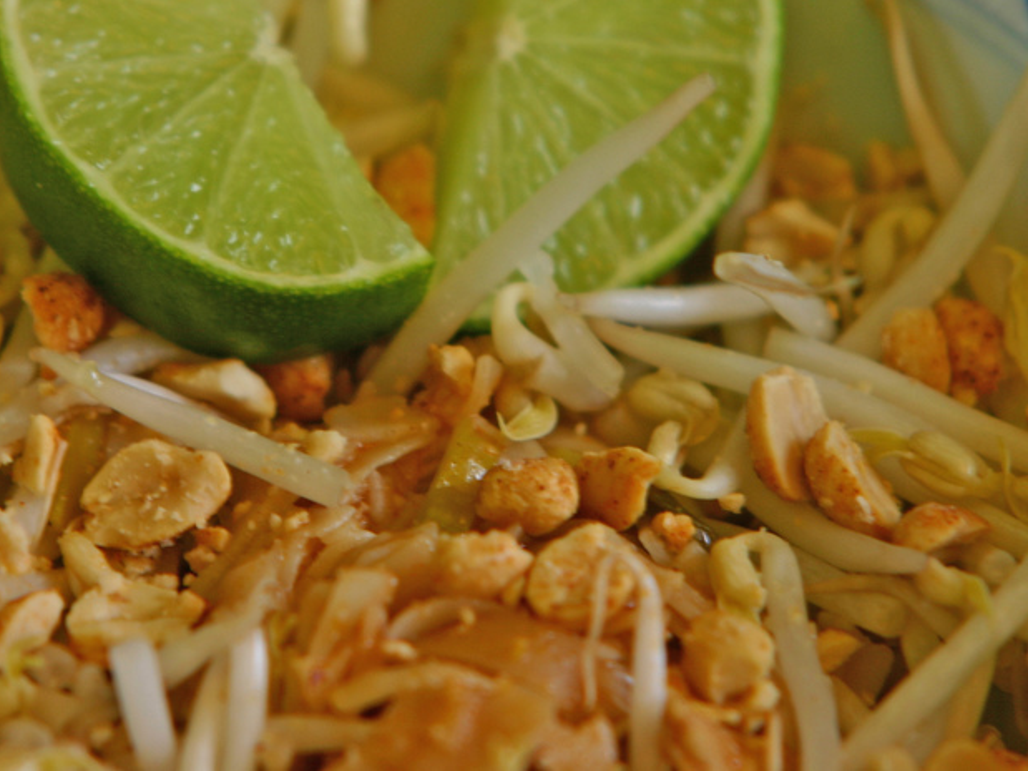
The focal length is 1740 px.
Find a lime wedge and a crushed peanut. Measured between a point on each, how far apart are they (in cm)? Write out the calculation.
Lime wedge: at (176, 132), depth ≈ 16.8 cm
Crushed peanut: at (153, 494), depth ≈ 15.2 cm
Offset in the image plane ≈ 3.2 cm
Depth offset = 16.8 - 15.2 = 1.6 cm
Straight-line distance = sqrt(offset in the image plane^2 + depth offset^2) = sqrt(3.2^2 + 1.6^2) = 3.6 cm
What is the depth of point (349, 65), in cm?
19.5
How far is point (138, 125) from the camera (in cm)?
16.7
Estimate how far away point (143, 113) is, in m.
0.17
